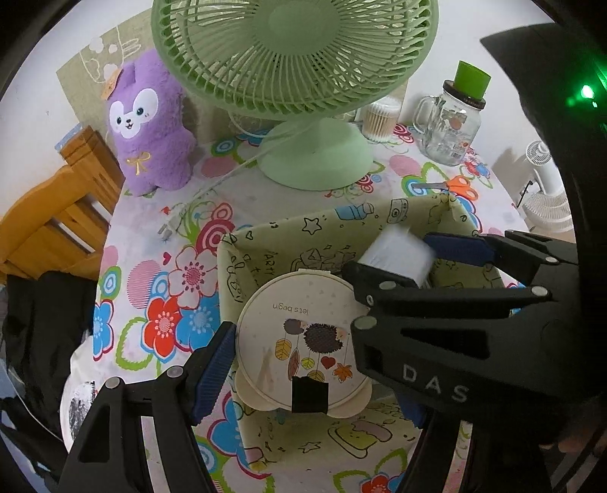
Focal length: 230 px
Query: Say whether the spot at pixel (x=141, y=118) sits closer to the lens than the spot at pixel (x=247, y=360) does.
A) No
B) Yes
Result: A
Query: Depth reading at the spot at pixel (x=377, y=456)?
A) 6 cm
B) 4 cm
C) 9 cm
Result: C
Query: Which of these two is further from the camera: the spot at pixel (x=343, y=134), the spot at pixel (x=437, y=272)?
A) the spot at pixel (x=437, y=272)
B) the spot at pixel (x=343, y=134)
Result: B
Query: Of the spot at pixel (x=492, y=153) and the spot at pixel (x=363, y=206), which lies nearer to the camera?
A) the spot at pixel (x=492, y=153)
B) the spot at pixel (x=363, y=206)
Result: B
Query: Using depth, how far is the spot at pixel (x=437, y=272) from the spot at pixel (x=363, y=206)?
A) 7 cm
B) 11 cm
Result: B
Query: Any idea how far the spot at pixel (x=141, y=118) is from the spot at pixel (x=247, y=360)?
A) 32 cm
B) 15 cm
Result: A
